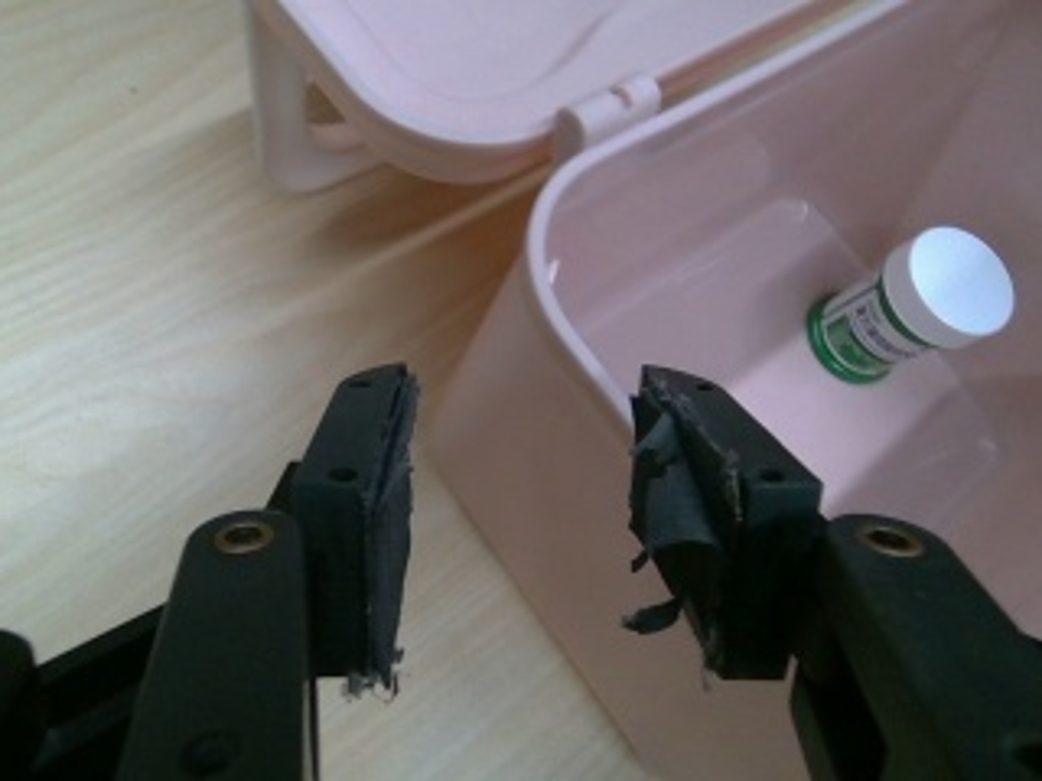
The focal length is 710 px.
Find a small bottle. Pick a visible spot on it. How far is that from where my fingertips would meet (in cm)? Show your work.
Where the fingertips would meet: at (525, 437), depth ~ 11.4 cm
Small bottle: at (932, 304), depth ~ 23.0 cm
Forward = object depth - fingertip depth = 23.0 - 11.4 = 11.6 cm
Right of the fingertips ~ 14.4 cm
Down from the fingertips ~ -3.6 cm
Distance = sqrt(forward**2 + right**2 + down**2) = sqrt(11.6**2 + 14.4**2 + (-3.6)**2) = 18.8 cm
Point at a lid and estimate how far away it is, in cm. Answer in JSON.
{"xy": [545, 53], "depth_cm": 17.1}
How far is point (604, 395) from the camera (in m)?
0.099
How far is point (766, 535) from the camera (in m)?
0.075
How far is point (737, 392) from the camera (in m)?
0.267
